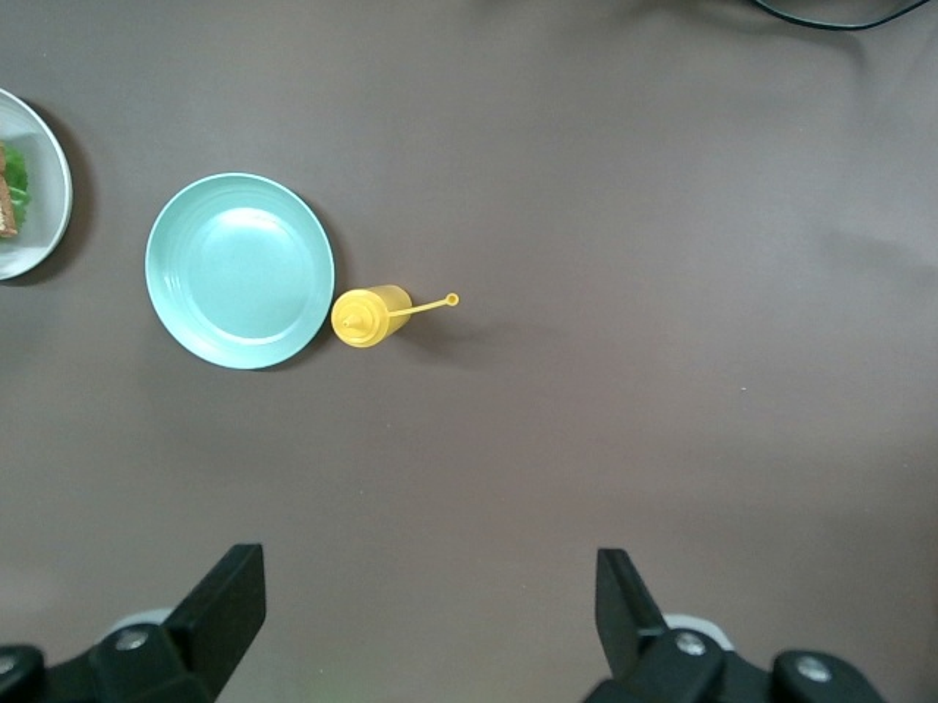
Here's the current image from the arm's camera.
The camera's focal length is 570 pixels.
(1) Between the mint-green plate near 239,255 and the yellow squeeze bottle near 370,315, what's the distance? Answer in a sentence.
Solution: I get 229 millimetres.
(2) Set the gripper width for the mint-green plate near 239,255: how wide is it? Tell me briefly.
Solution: Something like 198 millimetres.
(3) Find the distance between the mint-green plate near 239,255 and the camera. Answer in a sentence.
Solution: The mint-green plate near 239,255 sits about 595 millimetres away.
